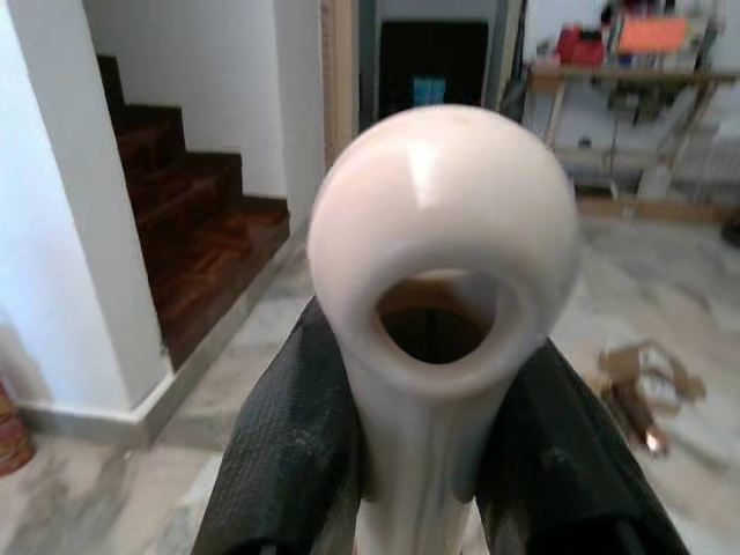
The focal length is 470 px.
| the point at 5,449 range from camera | 94 centimetres |
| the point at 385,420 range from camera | 6 centimetres |
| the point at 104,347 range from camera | 90 centimetres |
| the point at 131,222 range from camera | 91 centimetres |
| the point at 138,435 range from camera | 100 centimetres |
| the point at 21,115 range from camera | 72 centimetres |
